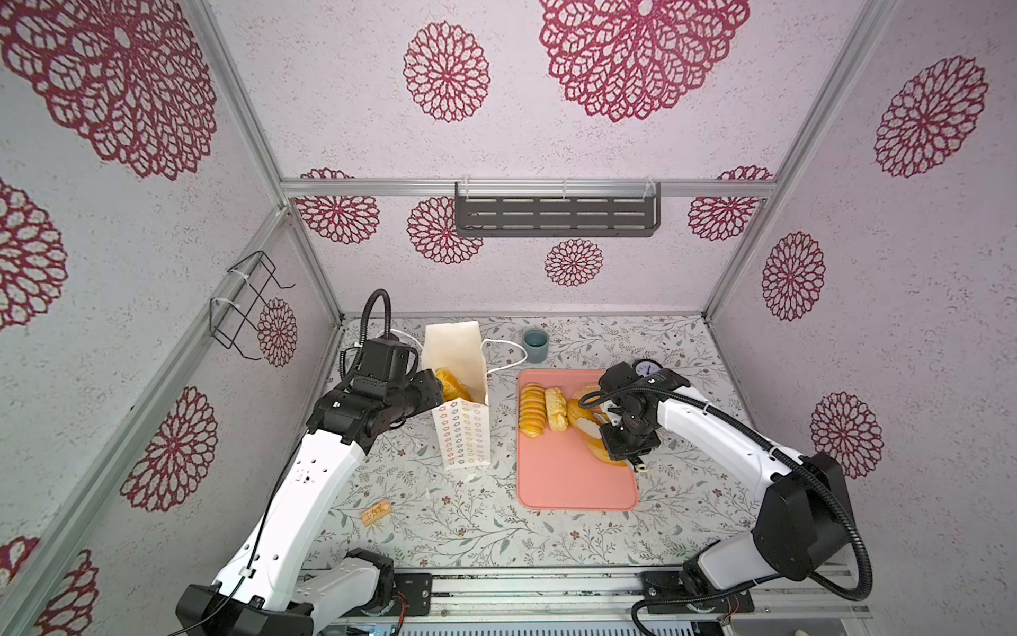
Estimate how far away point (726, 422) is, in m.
0.522
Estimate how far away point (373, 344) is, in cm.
54.5
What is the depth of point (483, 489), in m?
0.890
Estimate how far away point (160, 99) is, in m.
0.639
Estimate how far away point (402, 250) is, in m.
1.104
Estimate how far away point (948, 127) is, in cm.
60.5
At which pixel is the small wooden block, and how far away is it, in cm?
(382, 509), 84.6 cm
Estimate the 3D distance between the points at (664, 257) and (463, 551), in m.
0.931
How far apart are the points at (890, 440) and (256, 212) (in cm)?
135.0
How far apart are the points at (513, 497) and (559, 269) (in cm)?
65.6
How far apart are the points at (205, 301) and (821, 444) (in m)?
1.283
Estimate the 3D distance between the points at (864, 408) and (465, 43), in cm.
102.8
